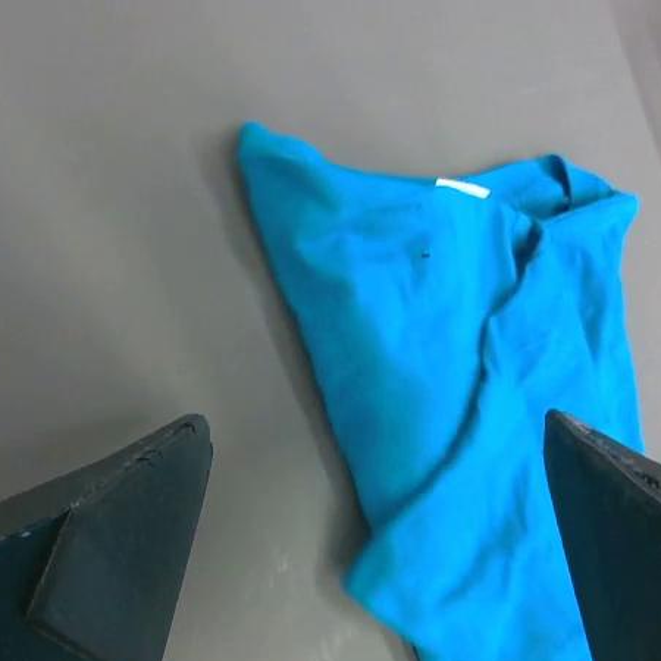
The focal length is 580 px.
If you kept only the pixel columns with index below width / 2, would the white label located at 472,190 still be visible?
No
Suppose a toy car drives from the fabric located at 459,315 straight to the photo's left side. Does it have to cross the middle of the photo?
Yes
